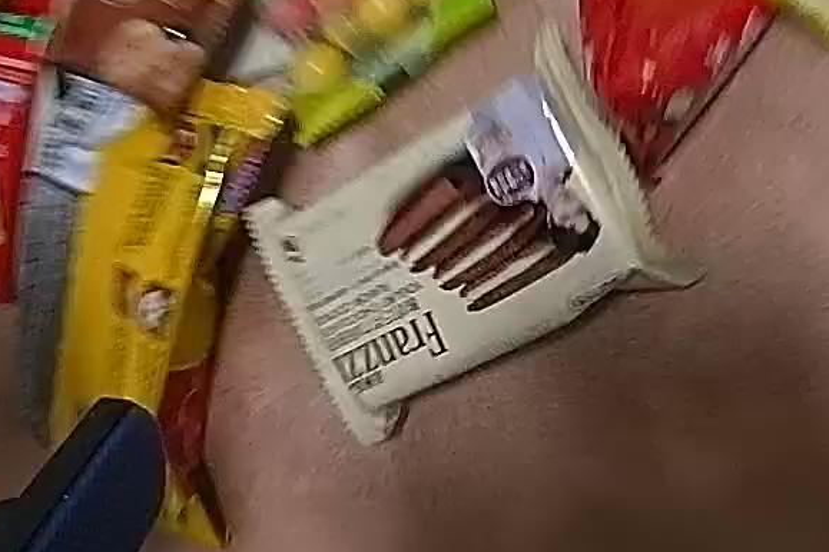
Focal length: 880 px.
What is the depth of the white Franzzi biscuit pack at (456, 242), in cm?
25.4
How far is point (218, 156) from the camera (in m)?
0.282
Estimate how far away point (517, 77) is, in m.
0.259
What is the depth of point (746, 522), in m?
0.239
